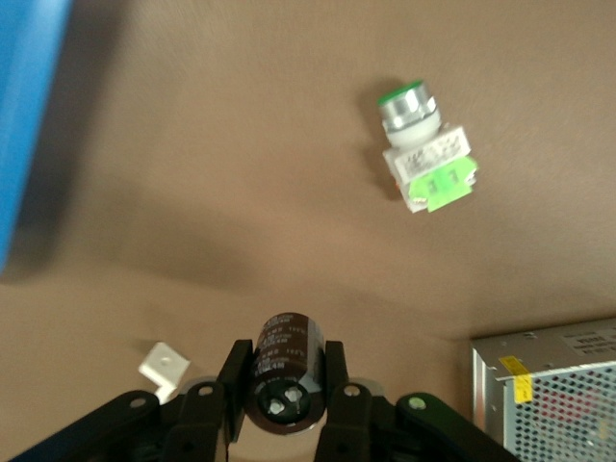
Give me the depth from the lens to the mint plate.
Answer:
I can't see the mint plate here.
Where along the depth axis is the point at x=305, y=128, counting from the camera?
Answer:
It's roughly 206 millimeters from the lens.
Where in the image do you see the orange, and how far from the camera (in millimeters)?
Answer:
No orange in view, so I can't say.
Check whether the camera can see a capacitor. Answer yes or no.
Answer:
yes
